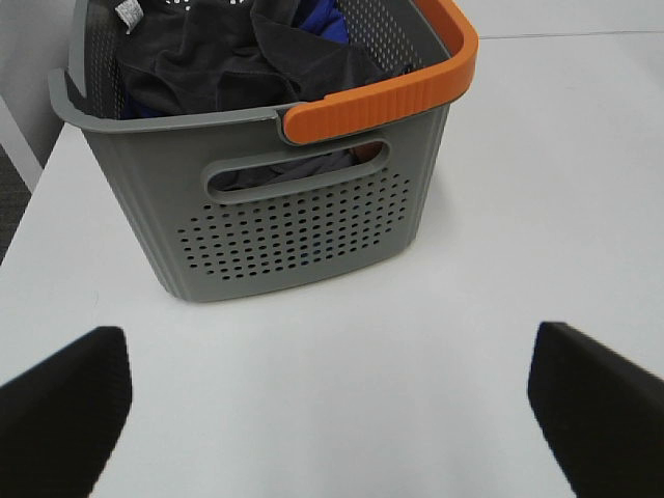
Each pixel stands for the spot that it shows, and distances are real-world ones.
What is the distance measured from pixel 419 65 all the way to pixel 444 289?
0.610 feet

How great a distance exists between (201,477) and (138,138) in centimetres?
22.1

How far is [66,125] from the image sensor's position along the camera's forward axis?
1.939 ft

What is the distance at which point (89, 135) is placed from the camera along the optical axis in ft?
0.928

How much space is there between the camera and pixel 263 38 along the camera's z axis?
0.527 meters

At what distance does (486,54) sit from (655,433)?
0.679m

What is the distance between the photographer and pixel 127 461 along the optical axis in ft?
1.130

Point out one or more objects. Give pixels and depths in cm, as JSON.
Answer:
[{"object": "orange handle", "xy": [416, 88], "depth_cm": 29.9}, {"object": "grey basket", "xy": [300, 234], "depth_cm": 37.5}, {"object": "blue cloth", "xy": [324, 21], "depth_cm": 55.9}]

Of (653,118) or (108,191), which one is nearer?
(108,191)

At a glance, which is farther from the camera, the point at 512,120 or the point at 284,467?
the point at 512,120

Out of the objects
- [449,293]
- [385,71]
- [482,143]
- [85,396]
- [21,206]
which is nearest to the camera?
[85,396]

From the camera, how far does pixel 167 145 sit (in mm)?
286

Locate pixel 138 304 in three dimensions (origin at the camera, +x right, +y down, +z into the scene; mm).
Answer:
(-159, 65, 427)

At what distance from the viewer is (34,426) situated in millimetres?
84

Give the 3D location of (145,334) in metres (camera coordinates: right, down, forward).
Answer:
(-0.146, 0.086, 0.408)

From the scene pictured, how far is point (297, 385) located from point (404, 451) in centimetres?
8.8

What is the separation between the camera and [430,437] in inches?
13.92

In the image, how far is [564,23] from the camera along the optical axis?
2.435 feet
